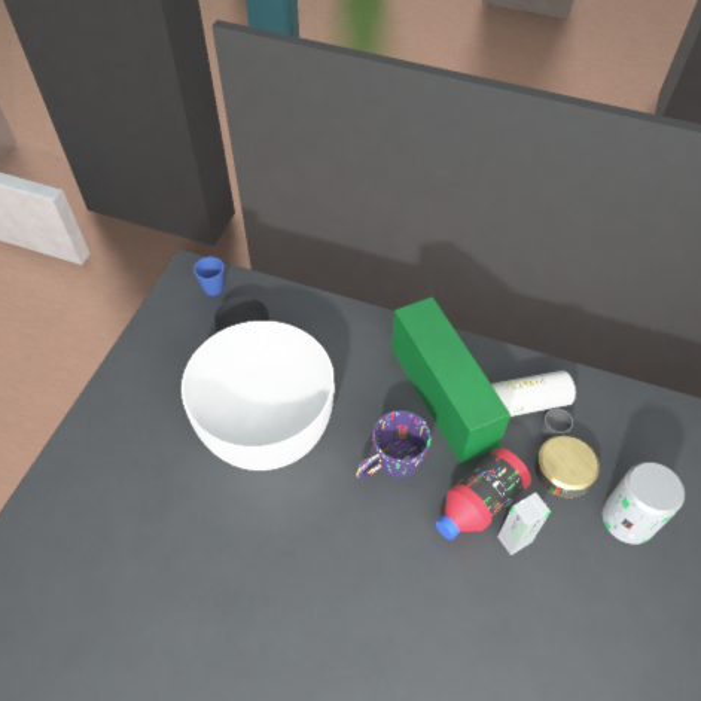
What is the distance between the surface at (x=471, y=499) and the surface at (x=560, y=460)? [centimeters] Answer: 15.9
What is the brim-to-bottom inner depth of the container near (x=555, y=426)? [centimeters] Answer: 2.0
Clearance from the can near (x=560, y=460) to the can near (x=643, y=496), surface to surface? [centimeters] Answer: 2.8
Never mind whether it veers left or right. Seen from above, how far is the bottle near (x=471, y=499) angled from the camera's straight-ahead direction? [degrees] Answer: 47
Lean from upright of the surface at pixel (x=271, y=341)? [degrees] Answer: 6
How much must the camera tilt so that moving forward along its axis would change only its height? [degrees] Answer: 35
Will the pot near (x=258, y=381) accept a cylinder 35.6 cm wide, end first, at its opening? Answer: no
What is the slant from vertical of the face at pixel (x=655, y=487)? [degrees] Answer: 90
